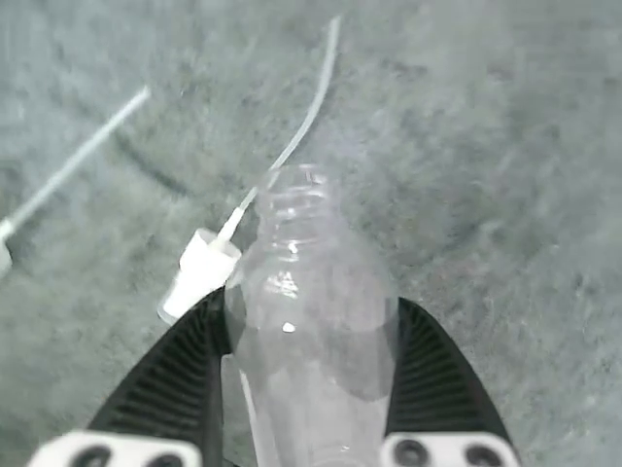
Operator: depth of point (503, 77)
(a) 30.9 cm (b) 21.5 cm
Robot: (b)
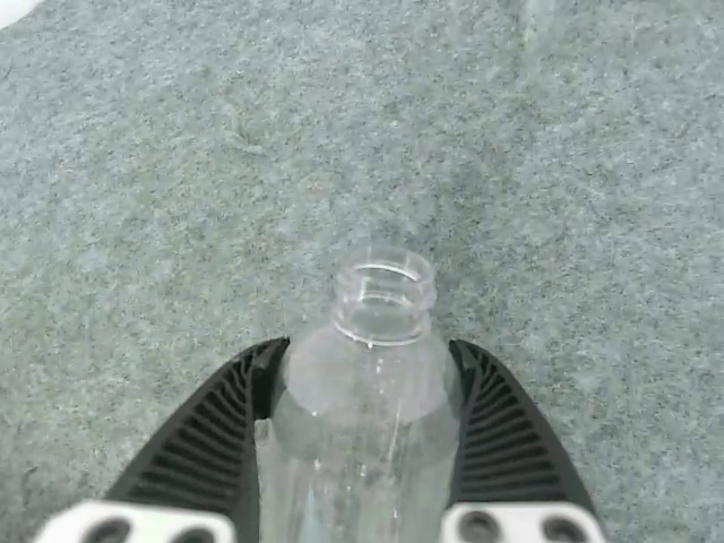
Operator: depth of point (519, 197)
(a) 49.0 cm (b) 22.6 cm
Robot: (b)
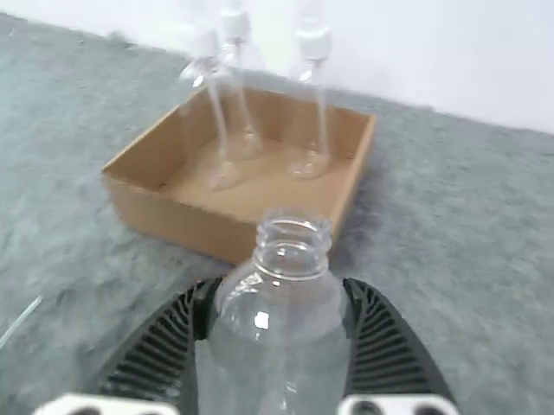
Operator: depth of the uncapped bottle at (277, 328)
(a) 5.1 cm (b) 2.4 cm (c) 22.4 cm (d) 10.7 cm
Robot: (d)
